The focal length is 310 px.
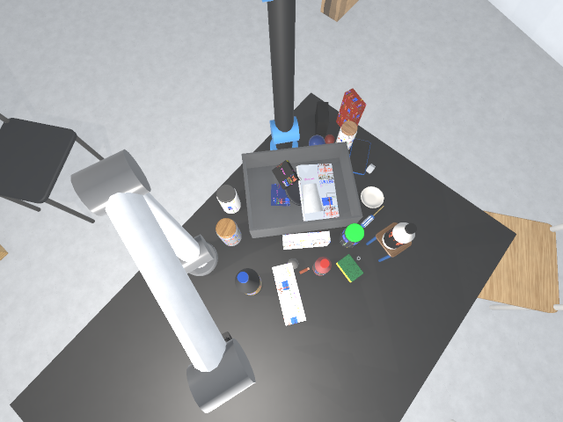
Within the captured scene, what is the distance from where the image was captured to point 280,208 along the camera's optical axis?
1212 millimetres

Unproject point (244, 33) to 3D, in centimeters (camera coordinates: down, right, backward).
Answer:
(-143.3, -30.2, -248.9)

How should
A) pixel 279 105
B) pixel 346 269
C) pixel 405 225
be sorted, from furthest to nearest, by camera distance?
1. pixel 346 269
2. pixel 279 105
3. pixel 405 225

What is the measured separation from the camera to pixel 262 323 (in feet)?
3.567

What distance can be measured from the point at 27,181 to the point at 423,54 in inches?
110.09

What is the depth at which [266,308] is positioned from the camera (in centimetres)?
110.3

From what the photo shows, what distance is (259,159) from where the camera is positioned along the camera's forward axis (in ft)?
3.945

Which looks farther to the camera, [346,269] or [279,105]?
[346,269]

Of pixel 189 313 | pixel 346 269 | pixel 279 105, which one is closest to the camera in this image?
pixel 189 313

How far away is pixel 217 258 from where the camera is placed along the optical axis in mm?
1146

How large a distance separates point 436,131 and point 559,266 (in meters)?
1.157

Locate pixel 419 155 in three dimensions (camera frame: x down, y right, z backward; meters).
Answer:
(-0.393, 0.969, -2.168)

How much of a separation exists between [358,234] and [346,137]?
0.381m

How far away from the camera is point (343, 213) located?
120.7 cm

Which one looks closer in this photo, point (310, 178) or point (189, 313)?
point (189, 313)

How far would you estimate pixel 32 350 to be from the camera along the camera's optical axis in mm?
1785

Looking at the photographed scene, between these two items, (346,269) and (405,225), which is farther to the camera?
(346,269)

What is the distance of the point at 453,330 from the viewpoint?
3.553 ft

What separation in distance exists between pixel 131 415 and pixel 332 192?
102.4 cm

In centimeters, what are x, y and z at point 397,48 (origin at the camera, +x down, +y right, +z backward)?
(-129.0, 92.0, -244.8)

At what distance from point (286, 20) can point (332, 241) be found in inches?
29.24

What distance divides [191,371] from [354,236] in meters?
0.664

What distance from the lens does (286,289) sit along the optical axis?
0.921 meters
